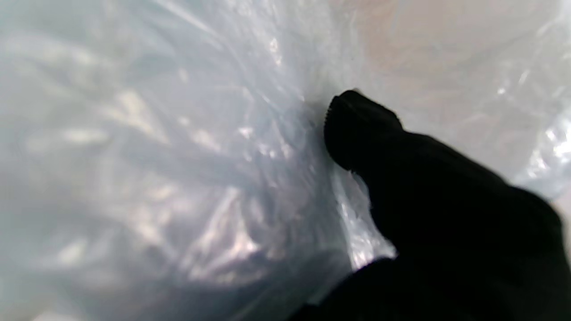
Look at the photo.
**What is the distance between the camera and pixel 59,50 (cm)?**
That's 6.5 centimetres.

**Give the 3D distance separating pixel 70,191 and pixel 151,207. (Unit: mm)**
It comes to 19 millimetres.

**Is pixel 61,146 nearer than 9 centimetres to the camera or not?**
Yep.

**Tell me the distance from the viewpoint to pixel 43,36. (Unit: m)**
The depth is 0.064 metres.

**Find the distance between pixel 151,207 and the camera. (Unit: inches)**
2.7 inches.

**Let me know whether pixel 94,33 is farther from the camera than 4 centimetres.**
Yep.

